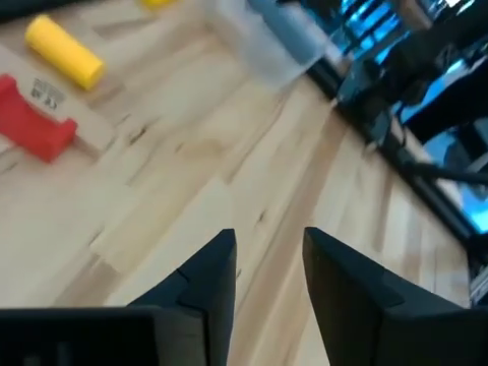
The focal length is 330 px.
> Edge to edge, how wide is the yellow cylinder?
3.1 centimeters
> Measure the straight-line distance from the pale wood bar near column 99, row 126 to the red block near column 23, row 117.
5.8 centimeters
> Of the pale wood bar and the red block, which is a longer way from the camera?
the pale wood bar
